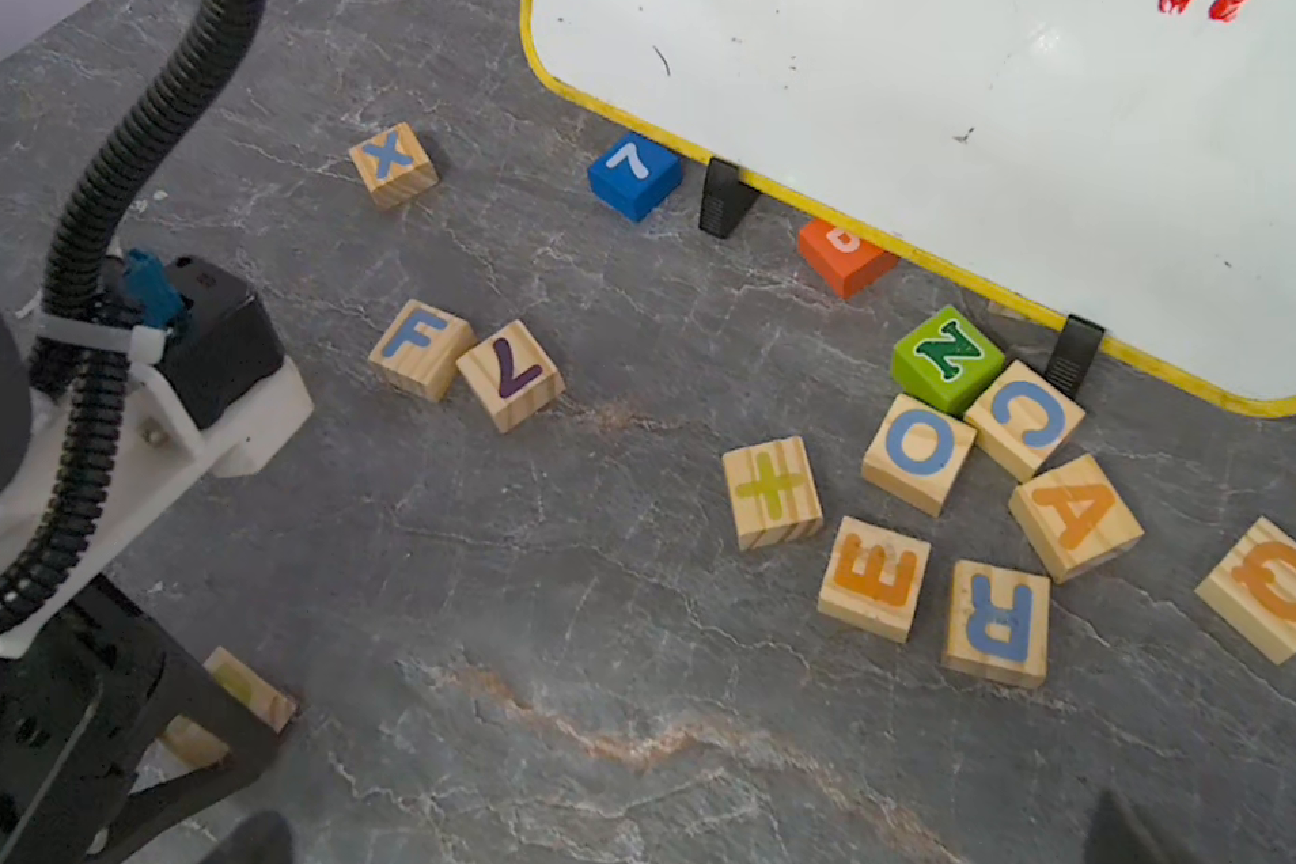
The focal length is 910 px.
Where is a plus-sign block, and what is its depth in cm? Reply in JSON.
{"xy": [776, 503], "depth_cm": 31.6}
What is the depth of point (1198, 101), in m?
0.284
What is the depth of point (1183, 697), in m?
0.286
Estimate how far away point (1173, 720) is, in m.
0.282
